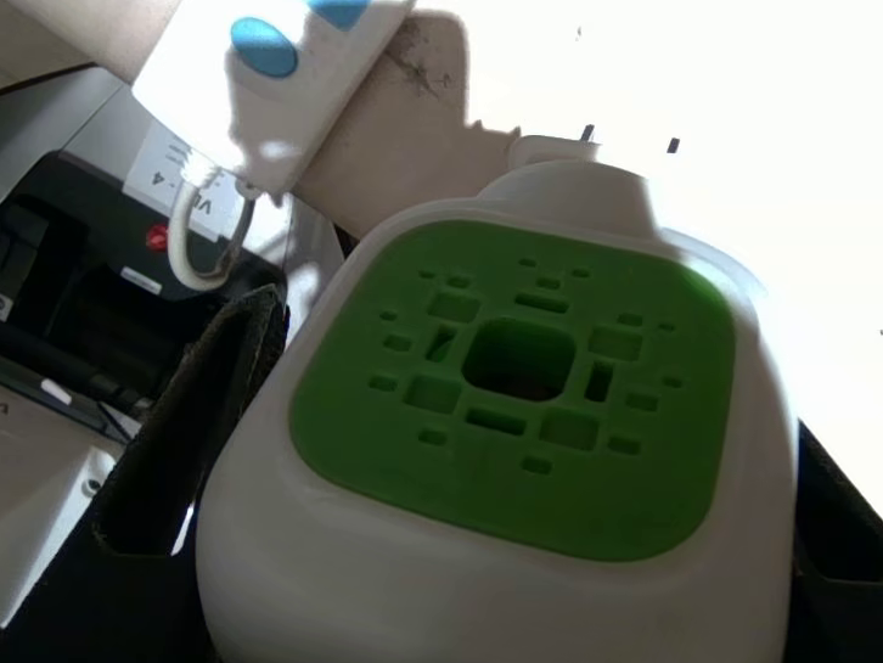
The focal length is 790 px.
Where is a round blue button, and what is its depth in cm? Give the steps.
Location: (260, 44)
Edge pixels: (234, 22), (291, 73)
Size in the image = sqrt((291 - 234)^2 + (73 - 22)^2) = 76 px
Real size: about 1.9 cm
Depth = focal length * real size / size in the image = 790 * 1.9 / 76 = 19.8 cm
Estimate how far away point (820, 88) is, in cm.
23.5
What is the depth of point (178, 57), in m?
0.201
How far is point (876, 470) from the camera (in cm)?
27.2
